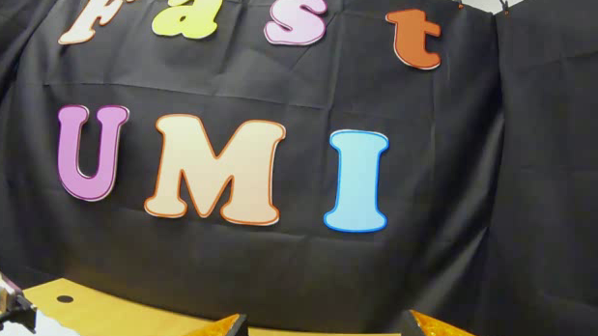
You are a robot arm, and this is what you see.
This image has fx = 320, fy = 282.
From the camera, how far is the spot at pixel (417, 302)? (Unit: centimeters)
about 83.5 cm
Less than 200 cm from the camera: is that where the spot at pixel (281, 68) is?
yes
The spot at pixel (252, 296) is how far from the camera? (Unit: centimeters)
about 78.0 cm
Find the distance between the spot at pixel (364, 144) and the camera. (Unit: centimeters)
about 86.5 cm
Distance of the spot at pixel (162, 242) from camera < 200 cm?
yes
